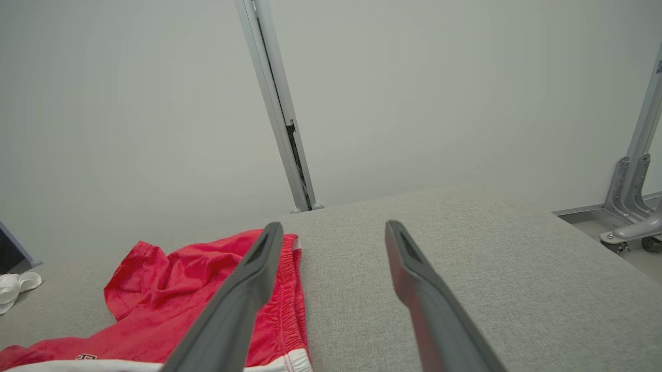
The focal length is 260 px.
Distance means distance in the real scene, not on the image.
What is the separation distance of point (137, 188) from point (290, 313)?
76.3 cm

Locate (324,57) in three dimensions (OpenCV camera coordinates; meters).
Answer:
(-0.012, -0.322, 0.643)

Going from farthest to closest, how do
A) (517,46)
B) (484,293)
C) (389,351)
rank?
1. (517,46)
2. (484,293)
3. (389,351)

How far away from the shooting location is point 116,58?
62.2cm

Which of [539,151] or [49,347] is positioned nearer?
[49,347]

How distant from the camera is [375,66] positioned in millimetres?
649

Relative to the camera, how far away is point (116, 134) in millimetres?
695

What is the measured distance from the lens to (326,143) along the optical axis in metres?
0.73

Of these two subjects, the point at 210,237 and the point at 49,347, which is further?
the point at 210,237

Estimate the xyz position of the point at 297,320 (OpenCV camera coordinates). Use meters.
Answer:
(-0.030, 0.129, 0.242)

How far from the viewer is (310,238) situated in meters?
0.40

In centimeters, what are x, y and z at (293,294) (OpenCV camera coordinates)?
(-3.6, 11.2, 26.0)

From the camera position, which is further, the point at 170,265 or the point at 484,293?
the point at 170,265

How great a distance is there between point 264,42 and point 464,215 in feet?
1.97

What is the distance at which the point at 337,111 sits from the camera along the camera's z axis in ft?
2.28

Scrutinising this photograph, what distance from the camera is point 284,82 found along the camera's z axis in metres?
0.67

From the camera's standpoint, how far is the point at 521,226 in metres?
0.35

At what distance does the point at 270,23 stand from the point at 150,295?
24.14 inches

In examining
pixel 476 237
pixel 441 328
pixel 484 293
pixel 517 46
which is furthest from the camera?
pixel 517 46

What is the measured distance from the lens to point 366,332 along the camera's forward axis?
23.3 cm

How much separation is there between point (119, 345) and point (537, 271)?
435 millimetres

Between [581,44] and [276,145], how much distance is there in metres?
0.84

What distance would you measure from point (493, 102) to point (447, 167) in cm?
21.0
